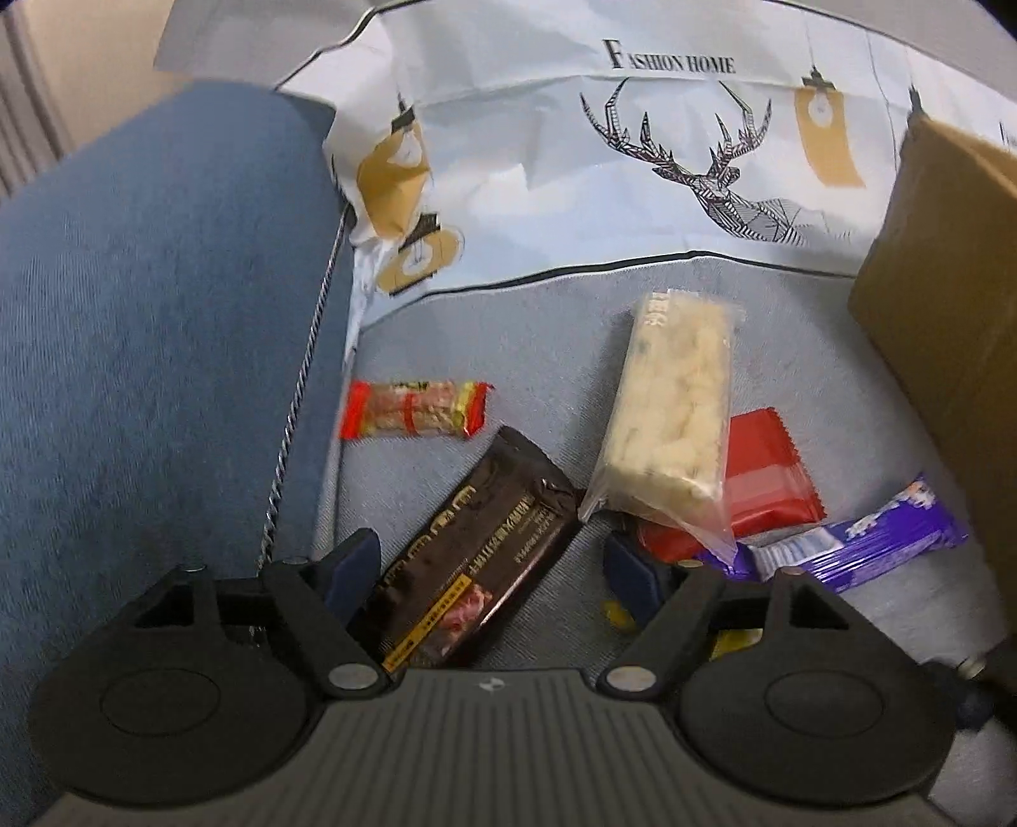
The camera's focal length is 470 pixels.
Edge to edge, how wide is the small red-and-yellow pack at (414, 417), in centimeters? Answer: It measures about 2.5 centimeters.
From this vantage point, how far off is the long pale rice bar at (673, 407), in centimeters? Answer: It's about 15.3 centimeters away.
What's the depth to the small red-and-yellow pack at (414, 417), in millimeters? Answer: Its depth is about 203 millimeters.
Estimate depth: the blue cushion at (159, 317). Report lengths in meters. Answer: Around 0.106 meters.
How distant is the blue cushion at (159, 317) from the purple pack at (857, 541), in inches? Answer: Looks like 9.1 inches.
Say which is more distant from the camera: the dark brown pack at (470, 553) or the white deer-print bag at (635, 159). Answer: My answer is the white deer-print bag.
